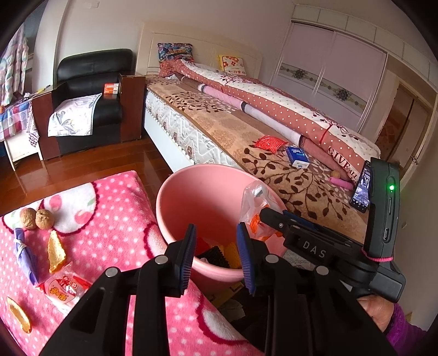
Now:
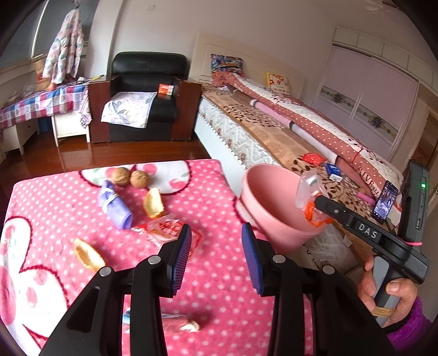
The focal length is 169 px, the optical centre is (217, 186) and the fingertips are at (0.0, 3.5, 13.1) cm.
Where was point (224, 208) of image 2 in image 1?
[133, 244]
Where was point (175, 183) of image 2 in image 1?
[80, 216]
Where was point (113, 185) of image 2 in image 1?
[23, 232]
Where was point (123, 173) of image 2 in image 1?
[28, 217]
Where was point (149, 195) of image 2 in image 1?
[51, 240]
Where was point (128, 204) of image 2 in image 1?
[38, 252]
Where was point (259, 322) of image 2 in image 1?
out of view
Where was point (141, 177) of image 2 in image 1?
[42, 219]
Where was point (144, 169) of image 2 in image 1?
[50, 204]
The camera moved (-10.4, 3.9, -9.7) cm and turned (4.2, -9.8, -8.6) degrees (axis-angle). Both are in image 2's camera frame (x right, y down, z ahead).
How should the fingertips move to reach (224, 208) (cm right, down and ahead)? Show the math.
Same point in image 1: (133, 244)
Lens distortion: too large to triangulate
Estimated depth ~ 30.9 cm
Right of the camera = (x - centre x) * depth / focal length = (224 - 217) * 30.9 / 169 = 1.3 cm
Down from the camera = (y - centre y) * depth / focal length = (208 - 186) * 30.9 / 169 = 4.0 cm
Offset = (right, down, depth) - fingertips = (1.3, 4.0, 30.9) - (0.0, 3.5, 13.1) = (1.3, 0.5, 17.8) cm
If I closed now, would that point be between the fingertips? no
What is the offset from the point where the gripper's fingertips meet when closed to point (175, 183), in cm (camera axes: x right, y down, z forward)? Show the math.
Same point in image 1: (80, 216)
Lens distortion: too large to triangulate
Estimated depth ~ 32.9 cm
Right of the camera = (x - centre x) * depth / focal length = (175 - 217) * 32.9 / 169 = -8.2 cm
Down from the camera = (y - centre y) * depth / focal length = (183 - 186) * 32.9 / 169 = -0.6 cm
Offset = (right, down, depth) - fingertips = (-8.2, -0.6, 32.9) - (0.0, 3.5, 13.1) = (-8.2, -4.1, 19.8) cm
If I closed now, would that point be between the fingertips? no
